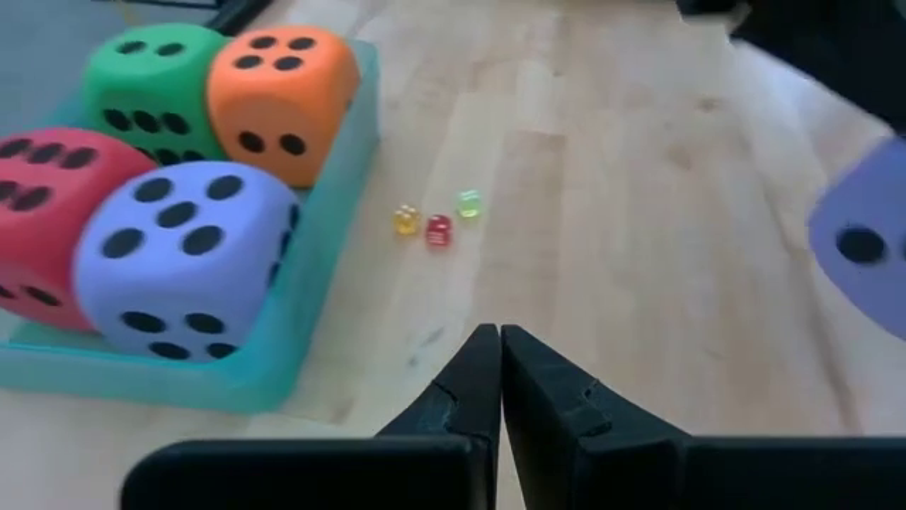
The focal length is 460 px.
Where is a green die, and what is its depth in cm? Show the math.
Position in the image: (146, 72)
Endpoints: (84, 93), (204, 94)
Size in pixels = sqrt((204 - 84)^2 + (94 - 93)^2) = 120 px
Real size ≈ 6.7 cm
Distance from the camera = focal length * real size / size in pixels = 460 * 6.7 / 120 = 25.7 cm
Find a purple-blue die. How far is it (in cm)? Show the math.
Position in the image: (184, 242)
Endpoints: (91, 219), (267, 292)
Size in pixels = sqrt((267 - 91)^2 + (292 - 219)^2) = 191 px
Real size ≈ 8.2 cm
Distance from the camera = focal length * real size / size in pixels = 460 * 8.2 / 191 = 19.7 cm
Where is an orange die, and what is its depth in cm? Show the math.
Position in the image: (285, 71)
Endpoints: (213, 65), (340, 122)
Size in pixels = sqrt((340 - 213)^2 + (122 - 65)^2) = 139 px
Real size ≈ 7.7 cm
Distance from the camera = focal length * real size / size in pixels = 460 * 7.7 / 139 = 25.5 cm
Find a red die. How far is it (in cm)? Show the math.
Position in the image: (67, 165)
Endpoints: (15, 312), (85, 131)
Size in pixels = sqrt((85 - 15)^2 + (312 - 131)^2) = 194 px
Real size ≈ 9.4 cm
Distance from the camera = focal length * real size / size in pixels = 460 * 9.4 / 194 = 22.3 cm
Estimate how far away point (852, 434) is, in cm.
21.2
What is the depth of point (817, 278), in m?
0.268
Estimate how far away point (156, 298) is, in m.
0.179
